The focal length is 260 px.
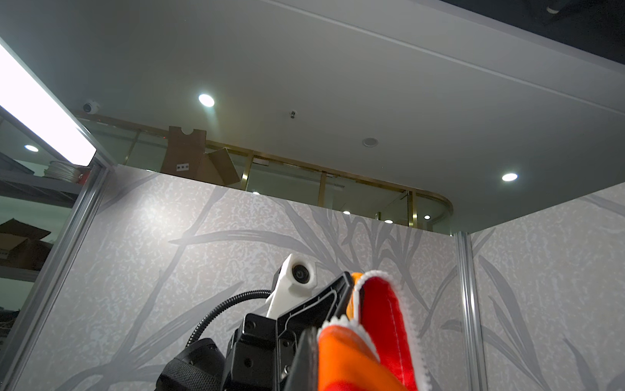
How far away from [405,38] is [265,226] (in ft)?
4.499

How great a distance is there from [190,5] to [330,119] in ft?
3.733

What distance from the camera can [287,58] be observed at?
1.683 metres

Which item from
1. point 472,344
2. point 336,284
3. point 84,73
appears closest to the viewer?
point 336,284

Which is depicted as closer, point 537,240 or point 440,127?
point 537,240

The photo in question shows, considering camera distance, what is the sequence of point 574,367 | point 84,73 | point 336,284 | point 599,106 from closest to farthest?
point 336,284
point 574,367
point 599,106
point 84,73

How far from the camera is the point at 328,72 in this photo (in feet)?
5.660

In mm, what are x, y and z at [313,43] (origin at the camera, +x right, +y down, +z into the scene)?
(5, -863, 1568)

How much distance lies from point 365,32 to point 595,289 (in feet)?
4.756

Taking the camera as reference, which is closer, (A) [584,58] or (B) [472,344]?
(B) [472,344]

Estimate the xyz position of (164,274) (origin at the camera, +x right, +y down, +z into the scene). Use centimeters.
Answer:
(-35.2, 17.6, 62.3)

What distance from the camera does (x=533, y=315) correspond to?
57.7cm

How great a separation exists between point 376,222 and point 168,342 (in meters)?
0.594

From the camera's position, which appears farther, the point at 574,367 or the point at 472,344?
the point at 472,344

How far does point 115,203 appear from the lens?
654 millimetres

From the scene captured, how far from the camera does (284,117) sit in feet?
7.103

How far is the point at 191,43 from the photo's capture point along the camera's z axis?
66.37 inches

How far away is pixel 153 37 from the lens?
5.517 feet

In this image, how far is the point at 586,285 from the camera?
1.614 feet

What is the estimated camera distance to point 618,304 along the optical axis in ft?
1.463

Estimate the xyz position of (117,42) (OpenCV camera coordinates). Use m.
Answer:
(-1.310, -0.965, 1.751)

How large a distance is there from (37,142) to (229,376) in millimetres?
565

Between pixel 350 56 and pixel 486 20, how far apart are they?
2.443 ft
